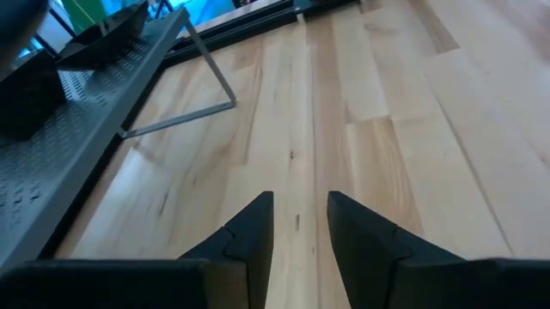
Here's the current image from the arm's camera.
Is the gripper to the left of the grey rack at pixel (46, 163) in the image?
no
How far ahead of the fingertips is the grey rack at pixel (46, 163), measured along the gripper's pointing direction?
65 millimeters
